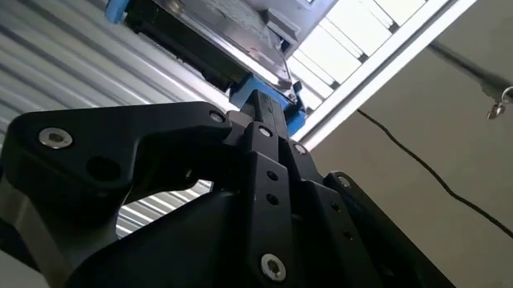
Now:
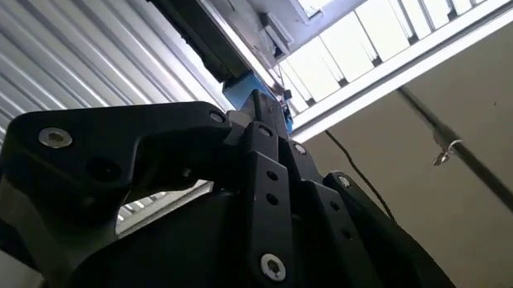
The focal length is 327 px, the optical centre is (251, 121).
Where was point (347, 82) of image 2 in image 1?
[367, 57]
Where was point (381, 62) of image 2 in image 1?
[398, 26]
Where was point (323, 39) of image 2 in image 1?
[331, 20]
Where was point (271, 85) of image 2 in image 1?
[275, 82]
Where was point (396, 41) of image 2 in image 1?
[409, 1]
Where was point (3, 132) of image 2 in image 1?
hidden
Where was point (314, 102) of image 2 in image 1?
[339, 84]
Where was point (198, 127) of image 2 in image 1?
on the gripper
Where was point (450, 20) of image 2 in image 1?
out of view
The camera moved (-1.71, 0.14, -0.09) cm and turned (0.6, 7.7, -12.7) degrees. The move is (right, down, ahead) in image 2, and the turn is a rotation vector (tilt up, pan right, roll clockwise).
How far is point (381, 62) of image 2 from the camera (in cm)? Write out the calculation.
Same point in image 1: (398, 26)
Lens distortion: small
Without the rotation = (398, 26) rotated by (-0.6, -7.7, 12.7) degrees = (364, 63)
Shift in x = 364 - 381 = -17 px
Pixels from centre = 364 - 251 = 113 px
Depth = (focal length × move right - pixels from centre × move ahead) / shift = (327 × (-1.71) - 113 × (-0.09)) / (-17) = (-559.17 - (-10.17)) / (-17) = -549 / (-17) = 32.3 cm
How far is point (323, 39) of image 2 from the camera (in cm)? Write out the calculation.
Same point in image 1: (331, 20)
Lens distortion: small
Without the rotation = (331, 20) rotated by (-0.6, -7.7, 12.7) degrees = (305, 41)
Shift in x = 305 - 323 = -18 px
Pixels from centre = 305 - 251 = 54 px
Depth = (focal length × move right - pixels from centre × move ahead) / shift = (327 × (-1.71) - 54 × (-0.09)) / (-18) = (-559.17 - (-4.86)) / (-18) = -554.31 / (-18) = 30.8 cm
